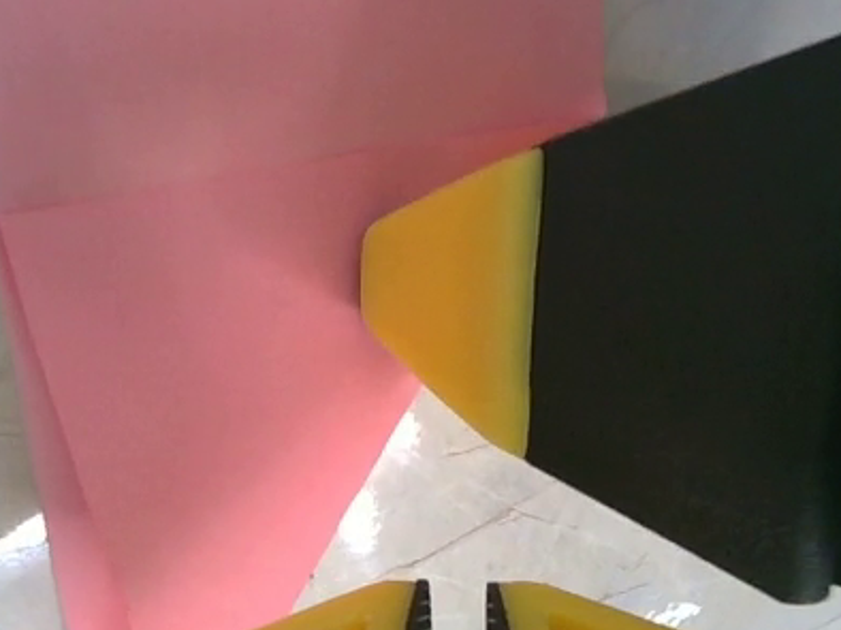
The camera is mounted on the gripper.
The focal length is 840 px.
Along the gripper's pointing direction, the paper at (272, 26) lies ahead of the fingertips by 47 mm.
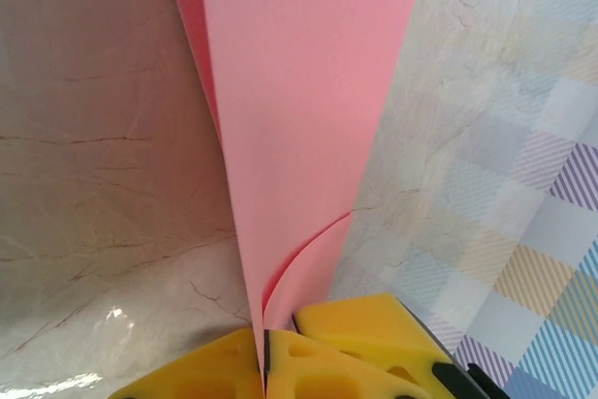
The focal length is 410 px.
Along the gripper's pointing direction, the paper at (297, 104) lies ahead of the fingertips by 47 mm.
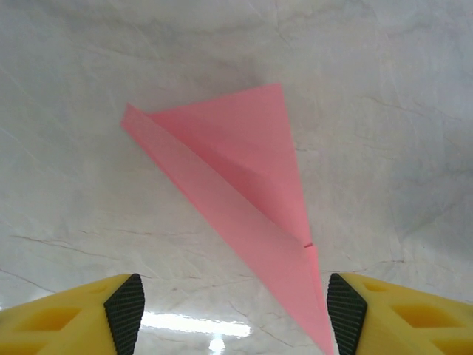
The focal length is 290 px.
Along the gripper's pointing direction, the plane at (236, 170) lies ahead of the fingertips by 84 mm.
